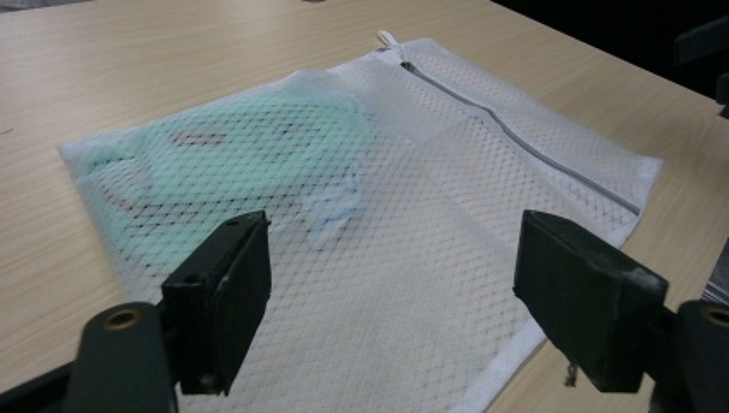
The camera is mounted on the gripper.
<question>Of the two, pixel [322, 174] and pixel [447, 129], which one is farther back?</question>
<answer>pixel [447, 129]</answer>
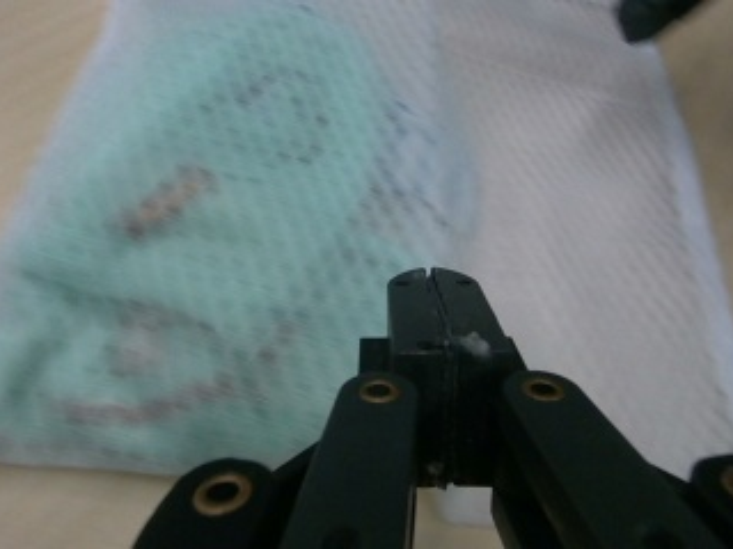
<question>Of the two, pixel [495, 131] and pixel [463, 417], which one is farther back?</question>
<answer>pixel [495, 131]</answer>
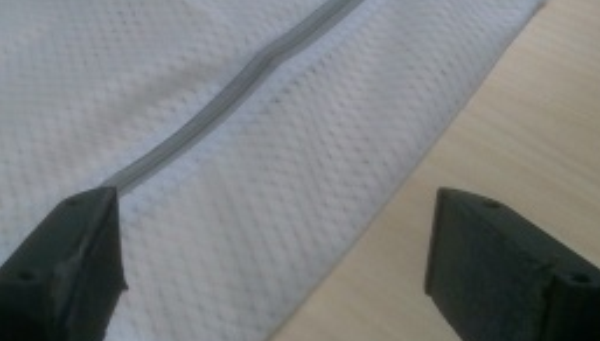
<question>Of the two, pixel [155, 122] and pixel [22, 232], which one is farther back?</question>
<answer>pixel [155, 122]</answer>
